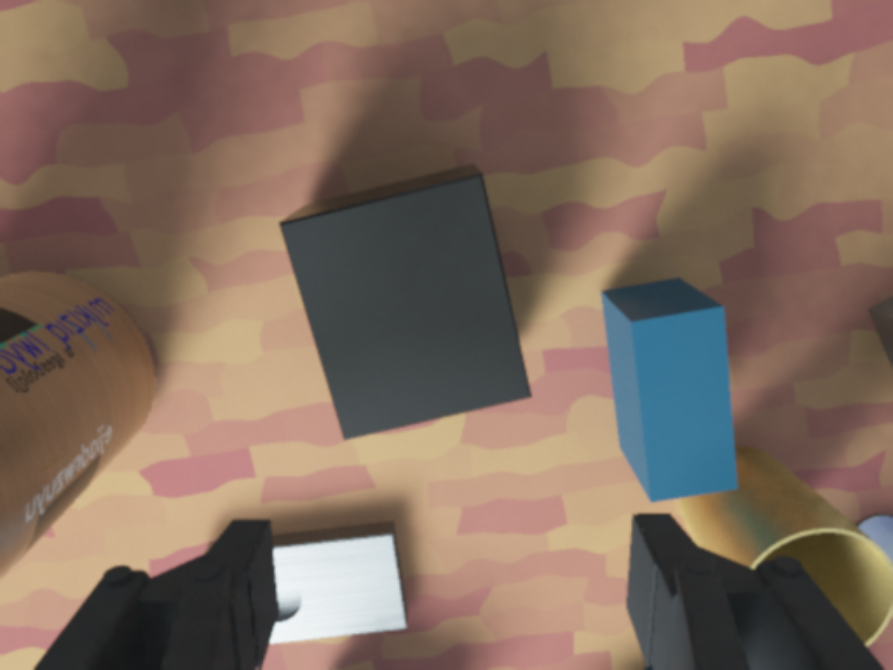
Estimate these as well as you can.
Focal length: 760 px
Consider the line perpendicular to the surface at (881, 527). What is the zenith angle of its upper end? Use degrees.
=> about 0°
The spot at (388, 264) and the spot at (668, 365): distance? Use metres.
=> about 0.082 metres
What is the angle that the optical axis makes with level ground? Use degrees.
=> about 74°
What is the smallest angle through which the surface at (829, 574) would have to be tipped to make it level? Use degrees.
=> about 87°
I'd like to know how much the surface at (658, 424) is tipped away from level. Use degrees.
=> about 0°
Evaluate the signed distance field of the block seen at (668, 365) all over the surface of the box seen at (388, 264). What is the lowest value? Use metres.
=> about 0.030 metres
